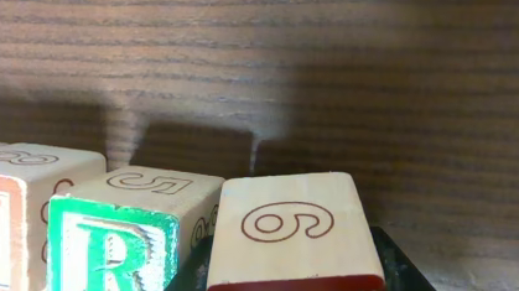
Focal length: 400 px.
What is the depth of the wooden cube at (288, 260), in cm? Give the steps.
True size ~ 3.0 cm
Endpoints: (211, 260), (378, 260)
Size in pixels = 378 - 211 = 167 px
Depth = focal length * true size / size in pixels = 400 * 3.0 / 167 = 7.2 cm
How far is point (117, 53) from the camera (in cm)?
11.0
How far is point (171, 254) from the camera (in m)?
0.08
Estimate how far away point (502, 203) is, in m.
0.10
